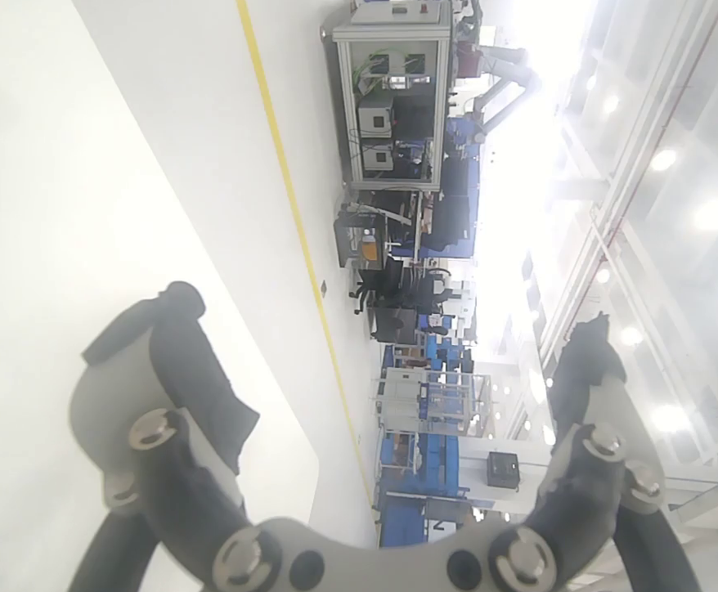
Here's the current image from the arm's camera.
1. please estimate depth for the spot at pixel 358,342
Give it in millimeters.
4400 mm
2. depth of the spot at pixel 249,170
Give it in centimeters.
180.1 cm
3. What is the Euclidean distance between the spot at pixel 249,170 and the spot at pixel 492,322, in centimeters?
575.9 cm
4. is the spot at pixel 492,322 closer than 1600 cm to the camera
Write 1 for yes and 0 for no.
1
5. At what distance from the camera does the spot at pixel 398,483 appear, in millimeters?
5279 mm
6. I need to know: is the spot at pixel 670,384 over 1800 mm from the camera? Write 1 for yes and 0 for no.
1
